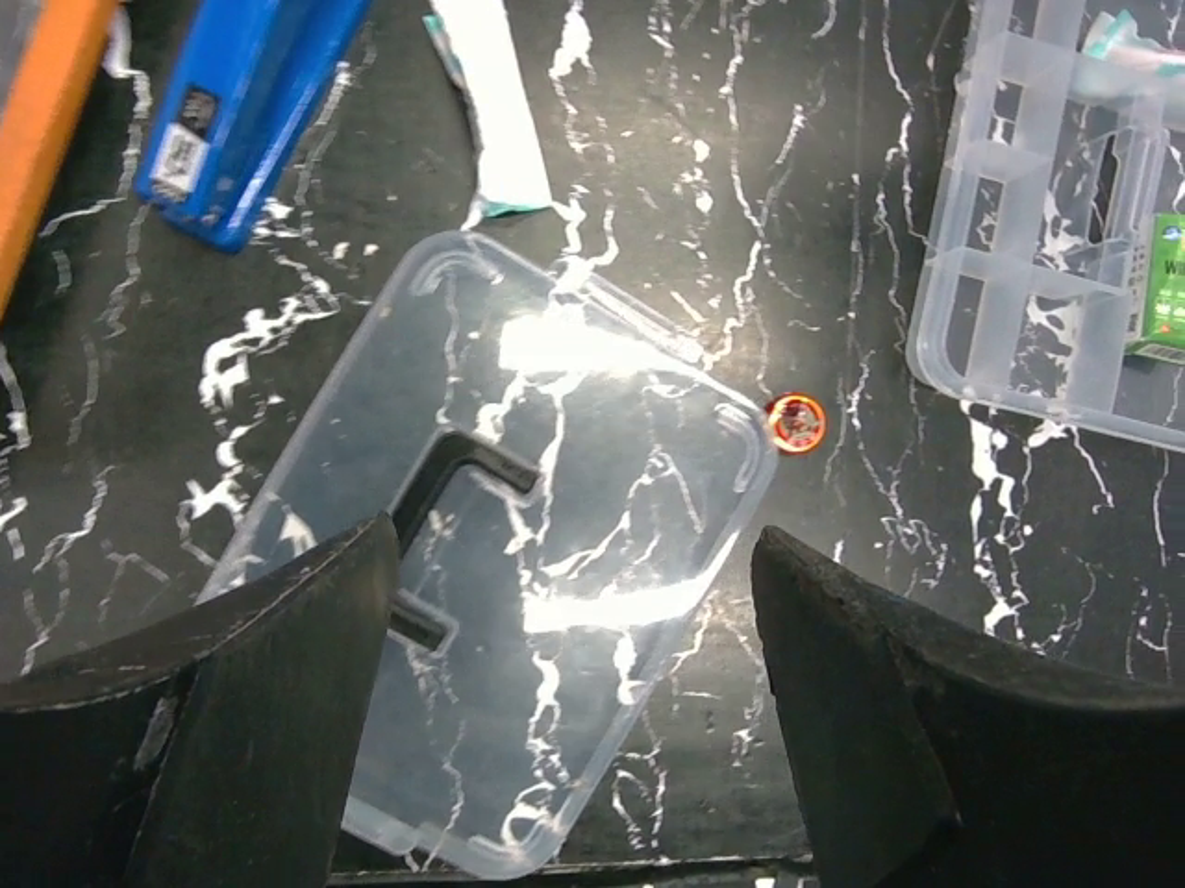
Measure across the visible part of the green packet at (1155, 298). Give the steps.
Actual size: about 6.1 cm
Endpoints: (1155, 215), (1155, 357)
Size in pixels = 357 - 215 = 142 px
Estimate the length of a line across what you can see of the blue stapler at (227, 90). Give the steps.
Actual size: about 4.8 cm
Endpoints: (177, 64), (302, 129)
Size in pixels = sqrt((302 - 177)^2 + (129 - 64)^2) = 141 px
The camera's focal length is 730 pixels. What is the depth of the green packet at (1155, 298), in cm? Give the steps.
Depth = focal length * actual size / size in pixels = 730 * 6.1 / 142 = 31.4 cm
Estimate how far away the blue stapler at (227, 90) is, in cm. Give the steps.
Depth = focal length * actual size / size in pixels = 730 * 4.8 / 141 = 24.9 cm
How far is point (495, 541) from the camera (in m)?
0.30
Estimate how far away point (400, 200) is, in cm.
29.1
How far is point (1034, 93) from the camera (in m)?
0.32
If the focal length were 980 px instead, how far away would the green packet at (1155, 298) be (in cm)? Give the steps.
Depth = focal length * actual size / size in pixels = 980 * 6.1 / 142 = 42.1 cm
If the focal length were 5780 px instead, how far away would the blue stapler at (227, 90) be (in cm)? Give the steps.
Depth = focal length * actual size / size in pixels = 5780 * 4.8 / 141 = 196.8 cm
